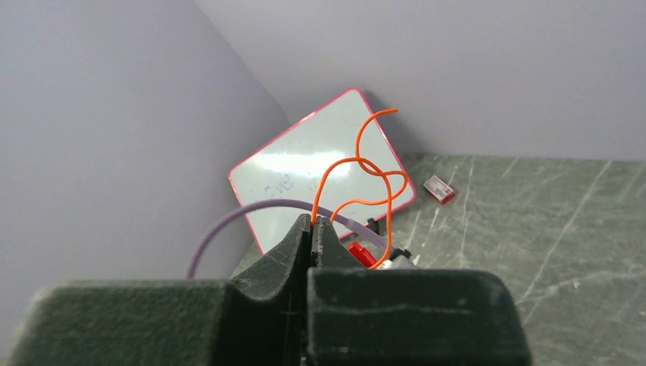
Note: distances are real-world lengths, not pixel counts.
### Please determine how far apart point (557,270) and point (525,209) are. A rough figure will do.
Approximately 13 centimeters.

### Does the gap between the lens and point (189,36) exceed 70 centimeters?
Yes.

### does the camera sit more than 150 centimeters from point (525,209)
No.

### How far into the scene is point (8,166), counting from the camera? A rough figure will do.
Approximately 61 centimeters.

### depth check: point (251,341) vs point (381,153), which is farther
Point (381,153).

